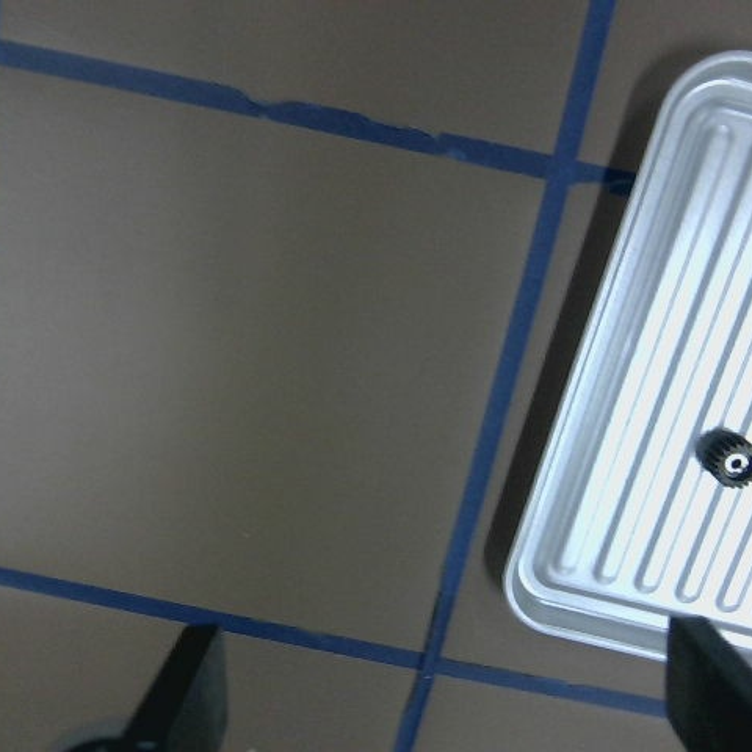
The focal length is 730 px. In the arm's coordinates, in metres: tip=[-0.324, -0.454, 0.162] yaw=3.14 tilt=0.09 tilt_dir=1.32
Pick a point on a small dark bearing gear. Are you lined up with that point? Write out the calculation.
Small dark bearing gear: pixel (726, 455)
Where the gripper would land: (424, 432)
Error right in the image ≈ 0.128 m
Error up in the image ≈ -0.009 m
Image right, in the arm's axes = (cos(yaw), sin(yaw)) = (cos(3.14), sin(3.14)) = (-1.000, 0.002)
Image up, in the arm's axes = (-sin(yaw), cos(yaw)) = (-0.002, -1.000)
Move = error right × image right + error up × image up = 0.128 × (-1.000, 0.002) + (-0.009) × (-0.002, -1.000) = (-0.128, 0.009) m
Goal = tip + move = (-0.324, -0.454) + (-0.128, 0.009) = (-0.452, -0.445) m
Distance to move = √((-0.128)² + 0.009²) = 0.128 m
Lined up (within 0.02 m)? 0.128 ≥ 0.02, so no
